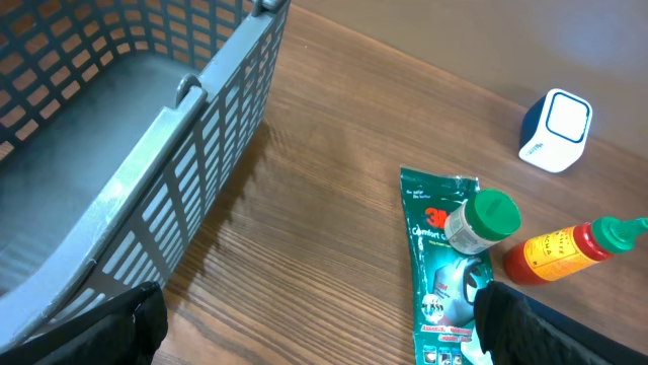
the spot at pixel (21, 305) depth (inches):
5.5
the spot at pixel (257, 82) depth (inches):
12.9
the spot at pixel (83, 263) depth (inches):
6.0
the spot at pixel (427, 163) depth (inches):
21.9
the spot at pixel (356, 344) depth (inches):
15.5
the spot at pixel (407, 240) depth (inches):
18.8
